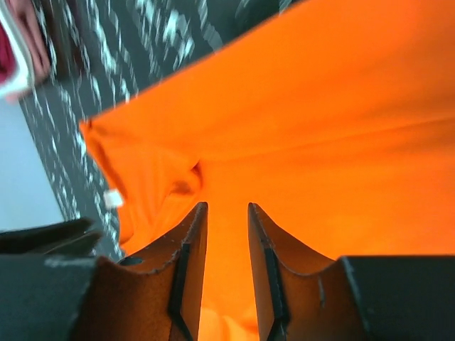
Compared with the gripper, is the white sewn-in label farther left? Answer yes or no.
yes
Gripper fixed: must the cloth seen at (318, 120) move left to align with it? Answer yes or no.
yes
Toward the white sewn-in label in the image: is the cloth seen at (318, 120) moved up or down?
down
